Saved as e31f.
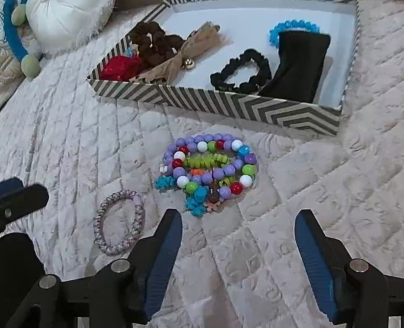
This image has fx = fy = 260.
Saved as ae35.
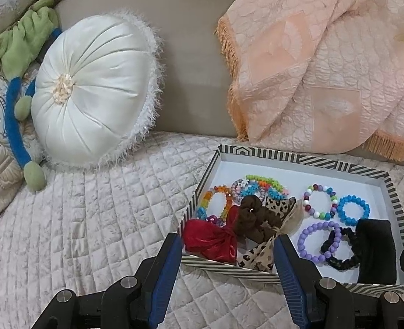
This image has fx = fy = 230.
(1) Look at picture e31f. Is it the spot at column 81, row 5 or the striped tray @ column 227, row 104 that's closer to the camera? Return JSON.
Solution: {"answer": "striped tray @ column 227, row 104"}
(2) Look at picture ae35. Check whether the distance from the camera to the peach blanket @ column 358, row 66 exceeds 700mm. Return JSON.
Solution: {"answer": false}
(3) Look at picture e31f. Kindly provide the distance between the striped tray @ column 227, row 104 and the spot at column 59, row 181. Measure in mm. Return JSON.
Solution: {"answer_mm": 222}
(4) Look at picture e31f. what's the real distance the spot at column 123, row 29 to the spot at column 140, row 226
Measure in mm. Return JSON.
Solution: {"answer_mm": 453}
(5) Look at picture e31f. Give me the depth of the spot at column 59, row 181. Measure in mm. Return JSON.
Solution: {"answer_mm": 286}
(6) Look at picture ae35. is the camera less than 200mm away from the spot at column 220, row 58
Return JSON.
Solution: {"answer": false}
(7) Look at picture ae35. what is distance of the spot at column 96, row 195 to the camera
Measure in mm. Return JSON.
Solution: {"answer_mm": 408}
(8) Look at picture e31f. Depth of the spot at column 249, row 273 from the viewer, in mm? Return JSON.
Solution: {"answer_mm": 165}
